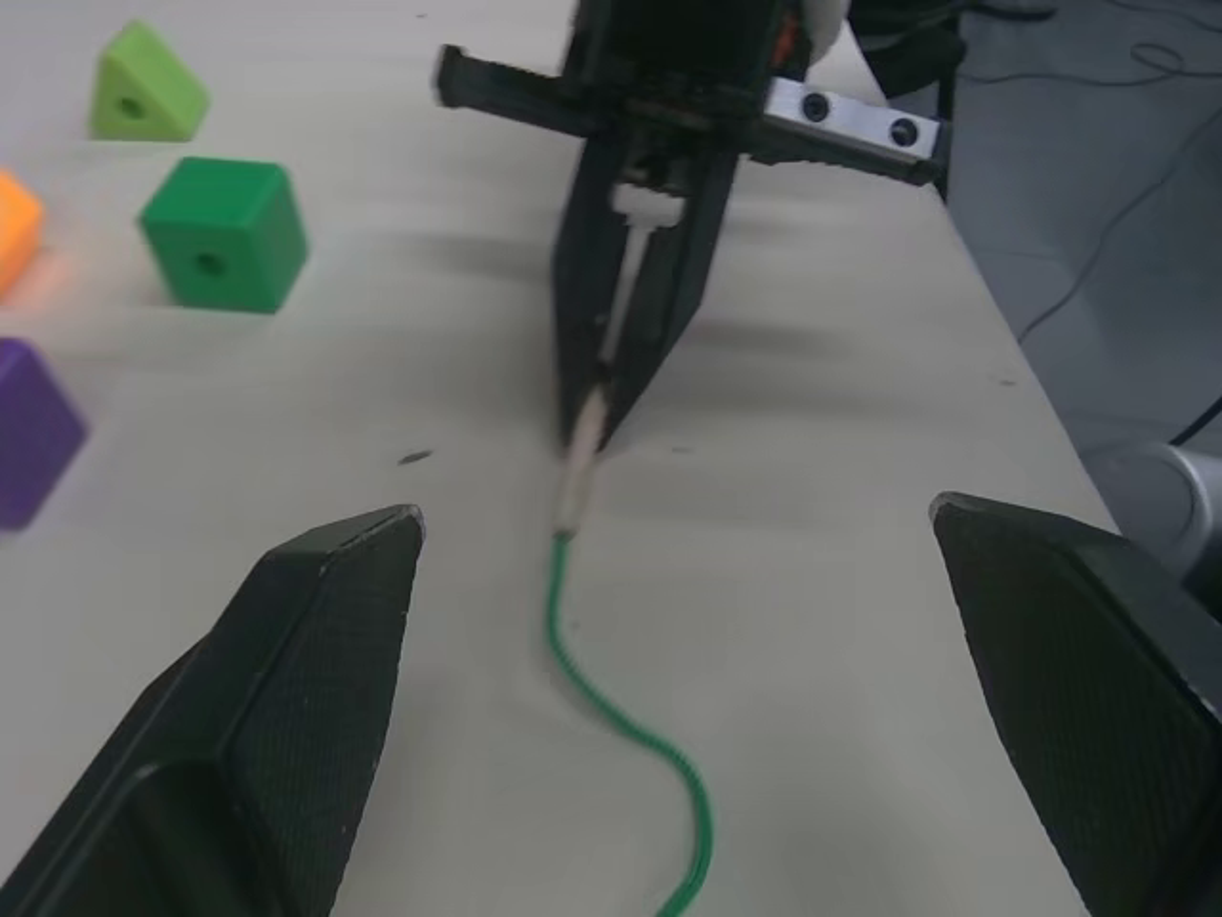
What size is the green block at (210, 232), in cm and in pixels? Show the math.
True span ≈ 4.1 cm
Edge pixels: (141, 228), (307, 240)
Span in the image = sqrt((307 - 141)^2 + (240 - 228)^2) = 166 px
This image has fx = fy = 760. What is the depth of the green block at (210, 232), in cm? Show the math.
Depth = focal length * true span / span in the image = 760 * 4.1 / 166 = 18.8 cm
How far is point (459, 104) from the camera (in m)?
0.17
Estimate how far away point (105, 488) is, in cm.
16.5
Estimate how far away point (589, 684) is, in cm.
14.0
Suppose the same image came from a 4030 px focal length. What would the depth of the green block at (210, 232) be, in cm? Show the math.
Depth = focal length * true span / span in the image = 4030 * 4.1 / 166 = 99.5 cm
